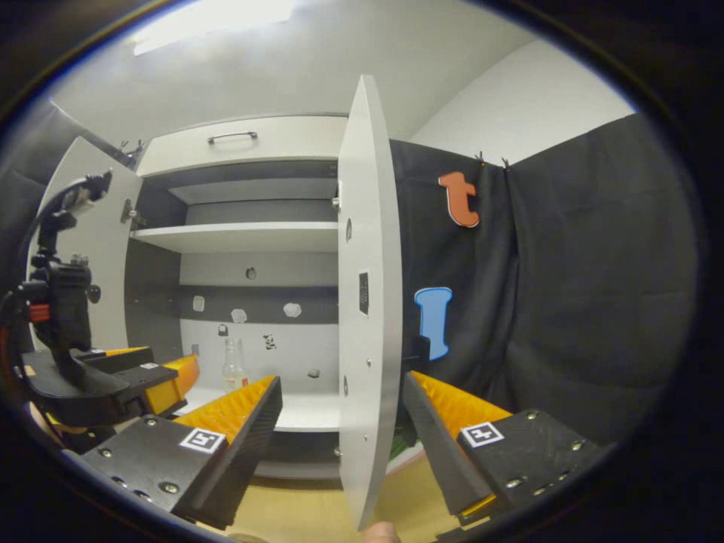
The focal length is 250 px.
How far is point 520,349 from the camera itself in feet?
2.595

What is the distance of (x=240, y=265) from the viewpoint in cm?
66.5

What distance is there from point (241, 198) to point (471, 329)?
977 millimetres

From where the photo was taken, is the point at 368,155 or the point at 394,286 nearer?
the point at 394,286

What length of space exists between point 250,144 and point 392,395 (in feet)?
1.867

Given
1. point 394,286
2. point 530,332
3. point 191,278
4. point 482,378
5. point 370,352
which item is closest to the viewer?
point 394,286

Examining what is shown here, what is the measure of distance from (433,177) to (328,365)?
0.915m

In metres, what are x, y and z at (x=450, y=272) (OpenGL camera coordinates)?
(0.340, -0.004, -0.881)

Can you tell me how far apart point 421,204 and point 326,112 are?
542 millimetres

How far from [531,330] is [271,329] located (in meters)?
0.966

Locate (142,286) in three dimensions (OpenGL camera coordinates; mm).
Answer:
(-554, -39, -426)

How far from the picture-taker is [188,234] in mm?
416

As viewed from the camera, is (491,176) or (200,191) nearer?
(200,191)

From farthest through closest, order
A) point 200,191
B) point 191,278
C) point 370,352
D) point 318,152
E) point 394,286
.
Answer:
point 191,278 → point 200,191 → point 318,152 → point 370,352 → point 394,286

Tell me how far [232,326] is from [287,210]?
1.450 feet

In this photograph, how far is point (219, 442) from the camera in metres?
0.055

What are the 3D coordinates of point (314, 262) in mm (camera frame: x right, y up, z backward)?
(-146, 31, -741)

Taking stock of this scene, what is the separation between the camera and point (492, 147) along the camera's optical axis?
1.129 meters

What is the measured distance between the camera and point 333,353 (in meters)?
0.731

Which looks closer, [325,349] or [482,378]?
[325,349]

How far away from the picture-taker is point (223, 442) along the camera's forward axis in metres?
0.057

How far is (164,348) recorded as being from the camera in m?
0.503

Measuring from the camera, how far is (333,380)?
72.0 centimetres
